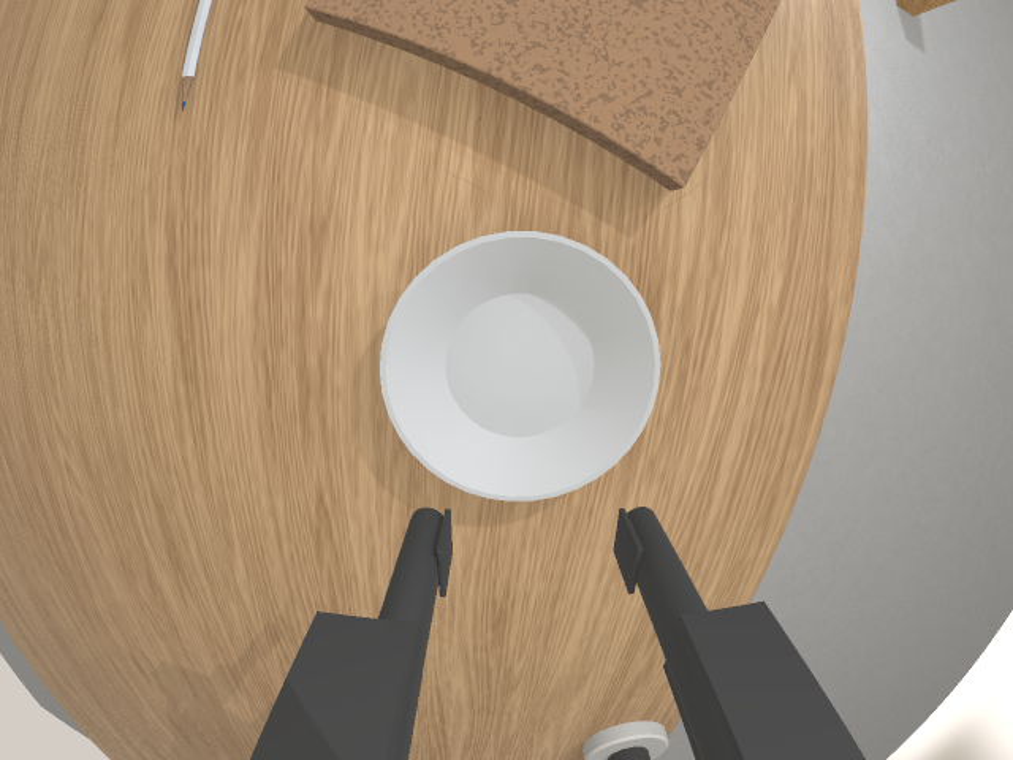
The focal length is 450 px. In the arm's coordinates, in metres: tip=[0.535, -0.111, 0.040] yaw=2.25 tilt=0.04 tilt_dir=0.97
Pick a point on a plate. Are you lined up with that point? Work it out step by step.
Plate: at (519, 366)
Spot straight below the gripper: (517, 391)
Error right in the picture ≈ 0.002 m
Error up in the picture ≈ 0.014 m
Picture right, in the arm's axes = (cos(yaw), sin(yaw)) = (cos(2.25), sin(2.25)) = (-0.628, 0.778)
Picture up, in the arm's axes = (-sin(yaw), cos(yaw)) = (-0.778, -0.628)
Move = error right * picture right + error up * picture up = 0.002 * (-0.628, 0.778) + 0.014 * (-0.778, -0.628) = (-0.012, -0.007) m
Goal = tip + move = (0.535, -0.111) + (-0.012, -0.007) = (0.523, -0.118) m
Distance to move = sqrt((-0.012)^2 + (-0.007)^2) = 0.014 m
Lined up (within 0.02 m)? 0.014 < 0.02, so yes
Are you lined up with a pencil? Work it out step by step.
Pencil: at (195, 48)
Spot straight below the gripper: (517, 391)
Error right in the picture ≈ -0.193 m
Error up in the picture ≈ 0.210 m
Picture right, in the arm's axes = (cos(yaw), sin(yaw)) = (cos(2.25), sin(2.25)) = (-0.628, 0.778)
Picture up, in the arm's axes = (-sin(yaw), cos(yaw)) = (-0.778, -0.628)
Move = error right * picture right + error up * picture up = -0.193 * (-0.628, 0.778) + 0.210 * (-0.778, -0.628) = (-0.042, -0.282) m
Goal = tip + move = (0.535, -0.111) + (-0.042, -0.282) = (0.493, -0.393) m
Distance to move = sqrt((-0.042)^2 + (-0.282)^2) = 0.285 m
Lined up (within 0.02 m)? 0.285 >= 0.02, so no
